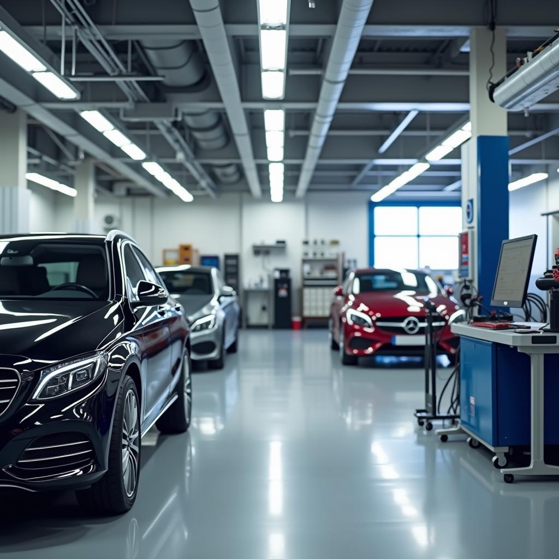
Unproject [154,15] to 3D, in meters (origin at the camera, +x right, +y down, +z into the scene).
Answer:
(-1.21, -2.55, 5.96)

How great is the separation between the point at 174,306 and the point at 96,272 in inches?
38.8

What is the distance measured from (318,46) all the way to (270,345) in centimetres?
578

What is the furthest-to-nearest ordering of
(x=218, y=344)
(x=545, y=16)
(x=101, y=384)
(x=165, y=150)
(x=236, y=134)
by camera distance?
(x=165, y=150), (x=236, y=134), (x=218, y=344), (x=545, y=16), (x=101, y=384)

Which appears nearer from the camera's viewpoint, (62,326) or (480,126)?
(62,326)

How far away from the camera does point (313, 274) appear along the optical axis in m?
16.7

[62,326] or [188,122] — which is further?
[188,122]

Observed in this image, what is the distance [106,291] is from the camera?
3.25 meters

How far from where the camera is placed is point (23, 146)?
9.02 metres

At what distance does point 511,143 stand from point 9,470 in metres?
11.8

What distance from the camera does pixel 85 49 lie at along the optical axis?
25.9 feet

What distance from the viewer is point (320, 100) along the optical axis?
768 centimetres

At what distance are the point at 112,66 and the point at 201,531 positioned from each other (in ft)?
18.7

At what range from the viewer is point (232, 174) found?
14.6m

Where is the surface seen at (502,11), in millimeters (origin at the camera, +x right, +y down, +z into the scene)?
(2233, -2681, 6180)

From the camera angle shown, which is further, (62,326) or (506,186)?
(506,186)

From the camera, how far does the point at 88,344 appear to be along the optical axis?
8.49ft

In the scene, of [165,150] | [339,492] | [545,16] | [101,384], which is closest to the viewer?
[101,384]

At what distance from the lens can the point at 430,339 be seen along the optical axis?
4.92 meters

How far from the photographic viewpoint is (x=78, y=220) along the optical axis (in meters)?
12.9

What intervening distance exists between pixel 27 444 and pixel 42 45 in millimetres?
5530

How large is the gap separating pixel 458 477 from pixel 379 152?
9.52 metres

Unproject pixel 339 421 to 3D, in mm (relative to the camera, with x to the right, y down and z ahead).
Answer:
(483, 1145, 4988)
